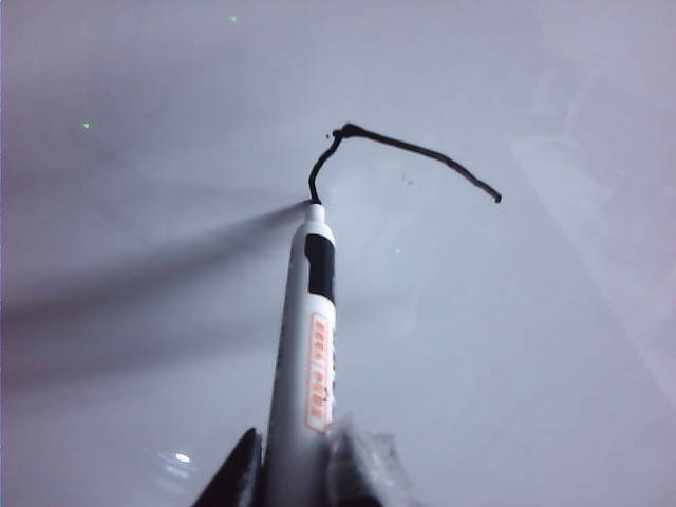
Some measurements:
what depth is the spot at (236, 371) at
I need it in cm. 23.2cm
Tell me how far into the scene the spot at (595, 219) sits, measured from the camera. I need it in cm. 16.7cm
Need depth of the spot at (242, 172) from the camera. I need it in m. 0.181m
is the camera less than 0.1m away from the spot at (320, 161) no
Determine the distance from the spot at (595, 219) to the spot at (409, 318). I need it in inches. 3.1in
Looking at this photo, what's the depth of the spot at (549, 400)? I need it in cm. 20.7cm
